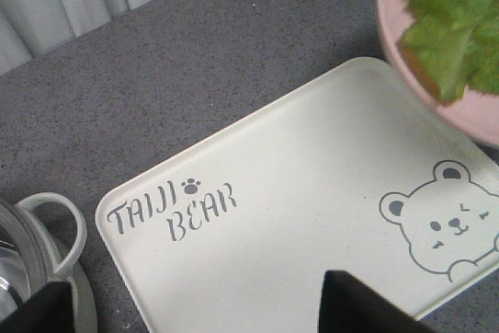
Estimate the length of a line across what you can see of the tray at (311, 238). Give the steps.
Actual size ≈ 37.6 cm
Opposite edges: (149, 328), (477, 148)
Apparent size = √((477 − 149)² + (328 − 148)²) = 374 px
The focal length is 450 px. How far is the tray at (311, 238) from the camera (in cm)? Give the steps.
Depth = focal length × actual size ÷ apparent size = 450 × 37.6 ÷ 374 = 45.2 cm
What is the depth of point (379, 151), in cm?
49.0
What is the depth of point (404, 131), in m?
0.496
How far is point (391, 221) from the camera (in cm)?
45.3
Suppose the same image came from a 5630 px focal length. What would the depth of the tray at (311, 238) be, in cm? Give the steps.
Depth = focal length × actual size ÷ apparent size = 5630 × 37.6 ÷ 374 = 566.0 cm
